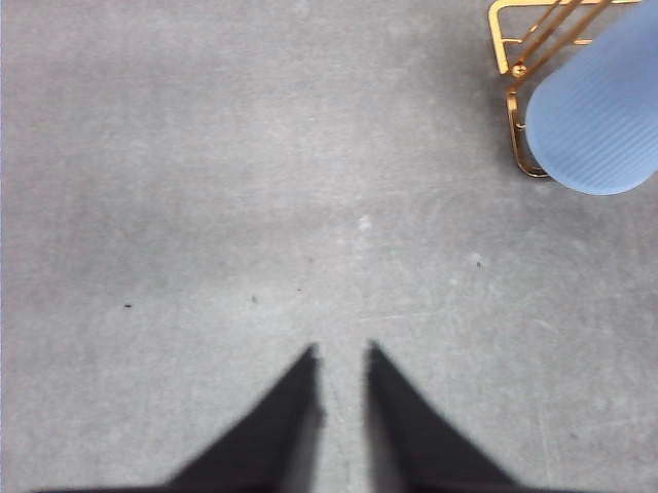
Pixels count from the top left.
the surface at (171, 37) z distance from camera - 0.306 m.
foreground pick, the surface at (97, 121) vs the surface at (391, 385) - The surface at (391, 385).
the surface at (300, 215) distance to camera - 0.298 m.
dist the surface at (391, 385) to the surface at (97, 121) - 0.273 m.
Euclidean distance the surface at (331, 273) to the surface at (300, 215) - 0.042 m.
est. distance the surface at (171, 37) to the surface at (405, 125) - 0.164 m.
